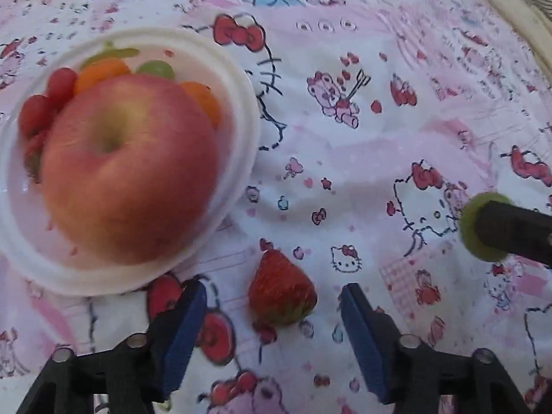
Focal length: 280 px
Q1. For the red strawberry @ [282, 296] and the apple to be equally far from the camera by moving only the red strawberry @ [282, 296], should the red strawberry @ [282, 296] go toward the camera or away from the camera?
A1. Toward the camera

Q2. By the rule that equal-sized things look smaller with distance, which of two equal-sized objects at these positions would seem smallest, the apple or the red strawberry @ [282, 296]?
A2. The red strawberry

Q3. To guard the red strawberry @ [282, 296] against a sideways collision with the apple, on which side of the red strawberry @ [282, 296] should a bumper go, right or left?
A3. Left

Q4. If you reflected this image in a mirror held along its side edge, would the reflection show the red strawberry @ [282, 296] to the right or left of the apple?
A4. Left

